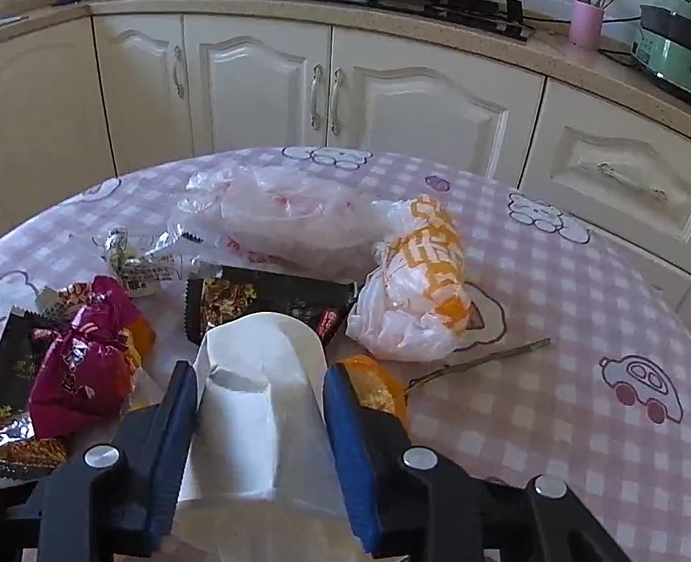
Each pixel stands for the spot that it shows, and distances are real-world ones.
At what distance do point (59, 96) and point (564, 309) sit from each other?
4.418ft

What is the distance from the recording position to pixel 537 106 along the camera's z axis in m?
0.66

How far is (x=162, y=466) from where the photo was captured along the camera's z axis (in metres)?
0.08

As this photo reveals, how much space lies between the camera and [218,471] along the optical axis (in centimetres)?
9.6

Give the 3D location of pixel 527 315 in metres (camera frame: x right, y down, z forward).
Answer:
(0.115, 0.022, 0.262)

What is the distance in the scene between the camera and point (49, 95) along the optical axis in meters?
0.99

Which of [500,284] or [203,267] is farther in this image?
[500,284]

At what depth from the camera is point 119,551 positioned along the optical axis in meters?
0.06

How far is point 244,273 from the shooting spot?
241mm

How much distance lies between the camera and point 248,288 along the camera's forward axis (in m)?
0.24

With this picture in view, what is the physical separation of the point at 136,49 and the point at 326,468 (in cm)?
124.5

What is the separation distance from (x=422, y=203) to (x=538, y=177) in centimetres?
57.2

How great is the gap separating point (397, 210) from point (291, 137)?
75.5cm

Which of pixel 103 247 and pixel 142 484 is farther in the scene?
pixel 103 247

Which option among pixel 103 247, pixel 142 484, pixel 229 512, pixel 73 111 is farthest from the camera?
pixel 73 111

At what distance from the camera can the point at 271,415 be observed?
0.351 feet

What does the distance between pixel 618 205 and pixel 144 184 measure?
2.436ft

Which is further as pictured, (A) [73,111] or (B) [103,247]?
(A) [73,111]

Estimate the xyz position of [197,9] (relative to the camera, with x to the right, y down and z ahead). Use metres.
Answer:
(-0.311, -0.623, 0.835)

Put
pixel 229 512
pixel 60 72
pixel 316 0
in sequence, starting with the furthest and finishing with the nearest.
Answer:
pixel 60 72 > pixel 316 0 > pixel 229 512

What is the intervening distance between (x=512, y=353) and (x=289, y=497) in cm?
18.0

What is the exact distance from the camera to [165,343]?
8.47 inches

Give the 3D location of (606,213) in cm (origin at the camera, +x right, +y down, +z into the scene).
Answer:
(47.7, -11.1, 69.3)
